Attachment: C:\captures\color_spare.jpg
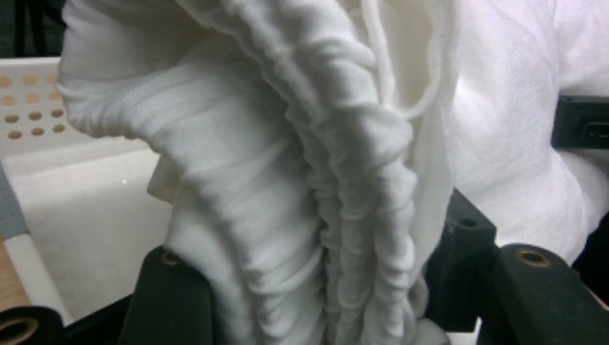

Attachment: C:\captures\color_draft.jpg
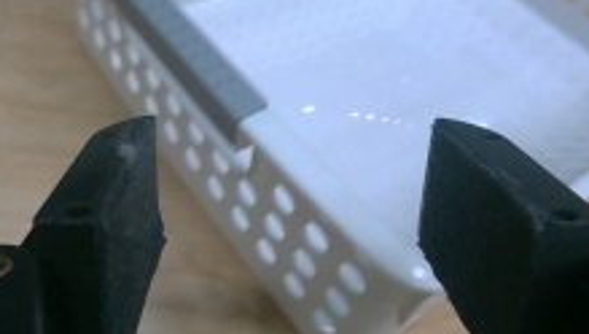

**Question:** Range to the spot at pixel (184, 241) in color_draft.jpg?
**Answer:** Roughly 21.6 cm.

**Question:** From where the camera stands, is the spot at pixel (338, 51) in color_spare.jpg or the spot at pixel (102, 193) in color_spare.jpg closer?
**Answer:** The spot at pixel (338, 51) in color_spare.jpg.

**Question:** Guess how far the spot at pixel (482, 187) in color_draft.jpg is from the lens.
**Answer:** Roughly 8.9 cm.

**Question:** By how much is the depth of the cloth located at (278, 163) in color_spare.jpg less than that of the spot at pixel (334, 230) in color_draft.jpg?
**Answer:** 6.2 cm.

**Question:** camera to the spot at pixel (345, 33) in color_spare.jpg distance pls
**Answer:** Roughly 5.7 cm.

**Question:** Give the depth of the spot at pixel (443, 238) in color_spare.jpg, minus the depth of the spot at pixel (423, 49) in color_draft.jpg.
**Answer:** -25.0 cm.

